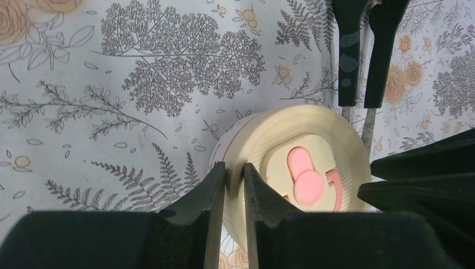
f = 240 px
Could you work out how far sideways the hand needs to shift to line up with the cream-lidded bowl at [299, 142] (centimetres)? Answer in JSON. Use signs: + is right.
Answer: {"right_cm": 4.2}
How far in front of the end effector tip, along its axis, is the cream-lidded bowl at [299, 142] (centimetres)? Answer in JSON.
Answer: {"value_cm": 1.8}
